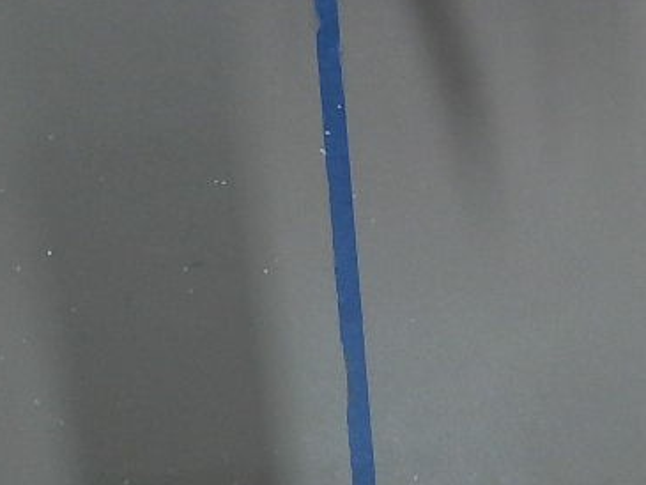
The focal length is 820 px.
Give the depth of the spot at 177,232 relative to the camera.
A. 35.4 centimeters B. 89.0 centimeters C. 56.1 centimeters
A
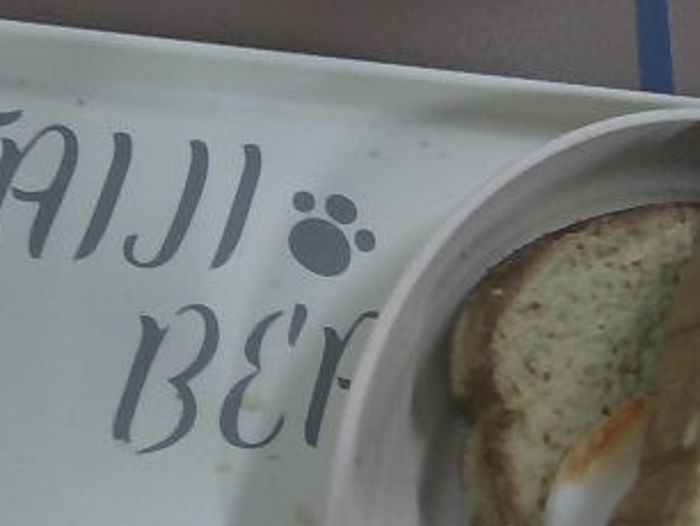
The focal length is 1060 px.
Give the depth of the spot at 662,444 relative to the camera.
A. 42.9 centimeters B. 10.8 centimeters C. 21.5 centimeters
C
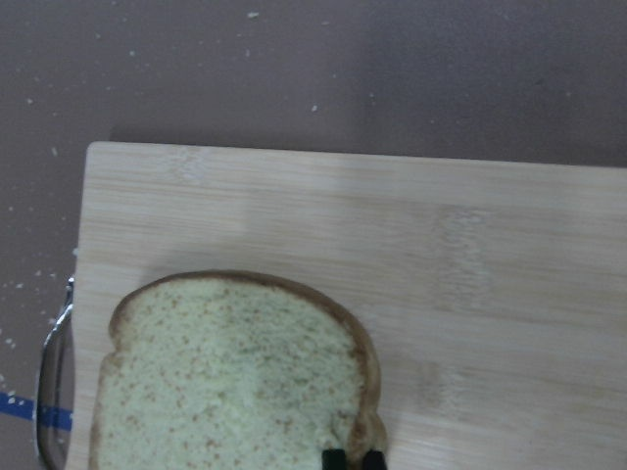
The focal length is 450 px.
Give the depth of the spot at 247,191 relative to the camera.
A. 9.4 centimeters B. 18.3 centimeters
B
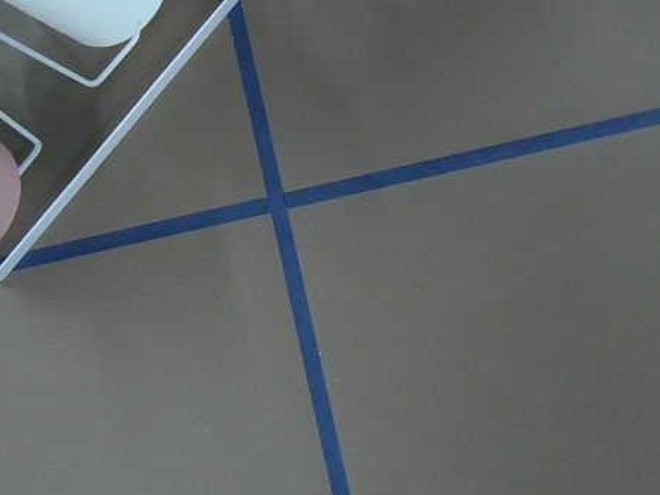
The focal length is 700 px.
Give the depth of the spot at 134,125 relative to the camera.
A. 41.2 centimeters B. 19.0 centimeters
A
